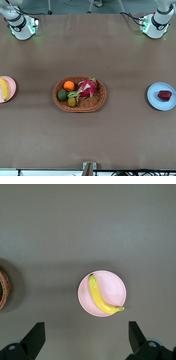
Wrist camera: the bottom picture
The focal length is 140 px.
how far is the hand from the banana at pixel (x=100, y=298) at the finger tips roughly 414mm
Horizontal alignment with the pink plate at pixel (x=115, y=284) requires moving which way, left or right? right
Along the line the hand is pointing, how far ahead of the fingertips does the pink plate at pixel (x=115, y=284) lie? roughly 425mm
